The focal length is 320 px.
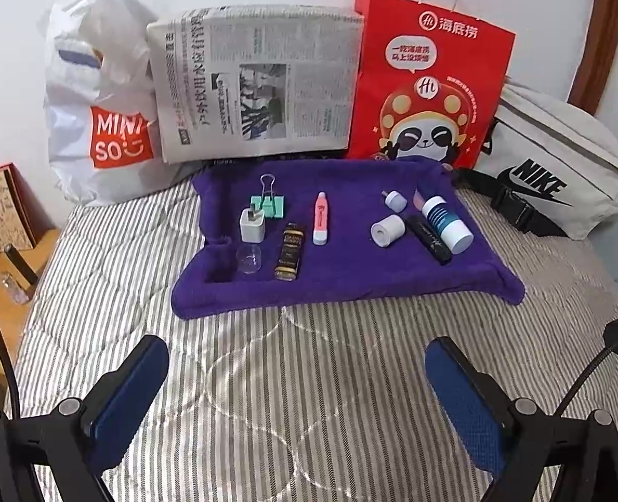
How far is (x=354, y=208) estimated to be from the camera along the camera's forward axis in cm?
42.2

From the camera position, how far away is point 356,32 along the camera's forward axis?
0.331 metres

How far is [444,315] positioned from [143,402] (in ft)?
1.033

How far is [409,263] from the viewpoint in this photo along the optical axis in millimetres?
364

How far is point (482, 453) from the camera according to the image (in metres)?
0.064

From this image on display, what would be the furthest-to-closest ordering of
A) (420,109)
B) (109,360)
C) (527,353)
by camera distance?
(420,109)
(527,353)
(109,360)

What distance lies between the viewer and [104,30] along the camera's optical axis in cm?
20.7

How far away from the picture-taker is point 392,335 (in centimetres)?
30.7

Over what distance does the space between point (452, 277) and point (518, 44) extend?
49.4 cm

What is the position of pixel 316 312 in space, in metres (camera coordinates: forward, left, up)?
(0.320, -0.008, -0.062)

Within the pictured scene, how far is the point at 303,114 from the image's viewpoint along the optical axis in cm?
40.6

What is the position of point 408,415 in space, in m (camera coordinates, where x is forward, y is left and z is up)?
(0.251, -0.091, -0.148)

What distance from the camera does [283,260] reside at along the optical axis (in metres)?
0.344

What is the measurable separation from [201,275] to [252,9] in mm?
341

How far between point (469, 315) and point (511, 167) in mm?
283

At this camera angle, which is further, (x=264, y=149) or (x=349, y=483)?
(x=264, y=149)

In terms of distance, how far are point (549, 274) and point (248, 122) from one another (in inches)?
18.79

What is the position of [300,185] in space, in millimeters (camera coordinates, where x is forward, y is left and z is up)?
(437, 12, 90)

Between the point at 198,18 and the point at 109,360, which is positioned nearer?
the point at 109,360

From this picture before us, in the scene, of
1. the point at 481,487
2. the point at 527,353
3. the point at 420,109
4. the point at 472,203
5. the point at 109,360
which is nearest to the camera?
the point at 481,487

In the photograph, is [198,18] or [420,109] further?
[420,109]

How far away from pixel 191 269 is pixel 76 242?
0.216 meters

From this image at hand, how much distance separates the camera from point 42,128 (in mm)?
427
